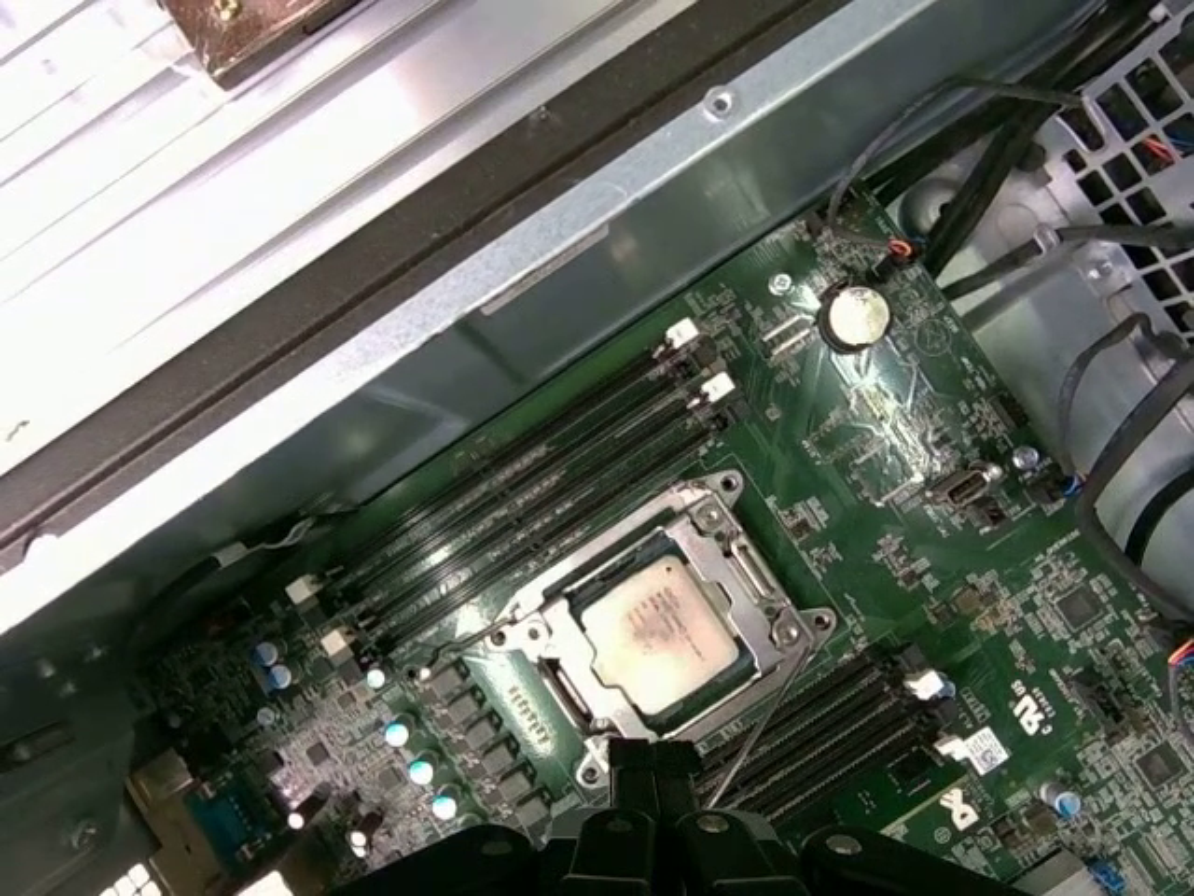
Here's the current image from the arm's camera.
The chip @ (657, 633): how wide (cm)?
About 4.3 cm.

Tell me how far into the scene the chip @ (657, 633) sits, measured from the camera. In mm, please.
About 242 mm.

